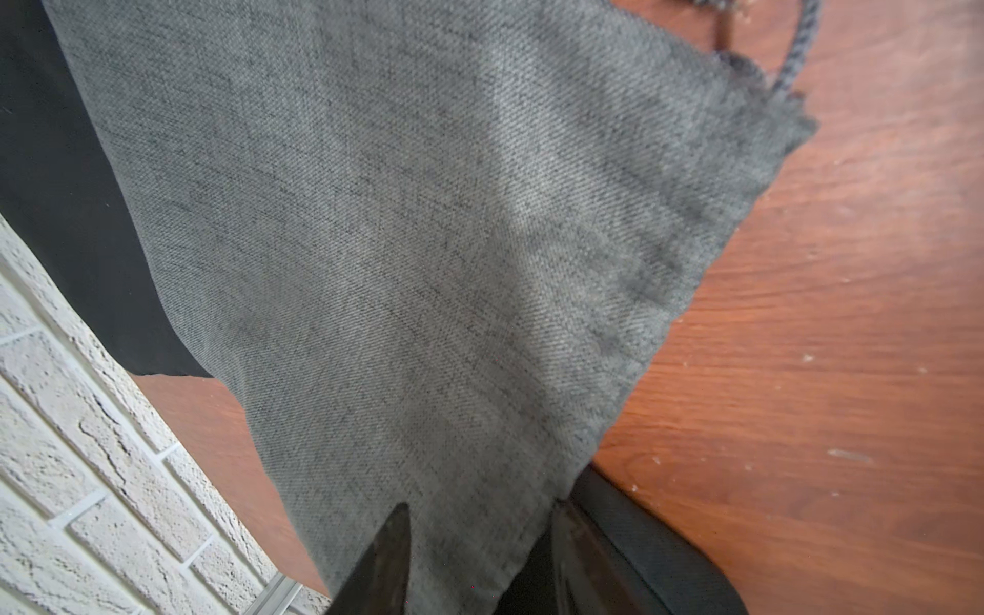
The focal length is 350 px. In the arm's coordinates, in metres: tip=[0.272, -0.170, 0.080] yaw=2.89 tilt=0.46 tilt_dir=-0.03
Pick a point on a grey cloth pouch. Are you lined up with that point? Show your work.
Grey cloth pouch: at (438, 195)
Spot straight below the gripper: (549, 369)
Gap right in the picture ≈ -0.038 m
Gap up in the picture ≈ 0.066 m
Picture right, in the arm's axes = (cos(yaw), sin(yaw)) = (cos(2.89), sin(2.89)) = (-0.969, 0.249)
Picture up, in the arm's axes = (-sin(yaw), cos(yaw)) = (-0.249, -0.969)
Move = gap right × picture right + gap up × picture up = -0.038 × (-0.969, 0.249) + 0.066 × (-0.249, -0.969) = (0.020, -0.073) m
Target = tip + move = (0.272, -0.170) + (0.020, -0.073) = (0.292, -0.243) m
Length of the move = √(0.020² + (-0.073)²) = 0.076 m
Lined up (within 0.02 m)? 0.076 ≥ 0.02, so no
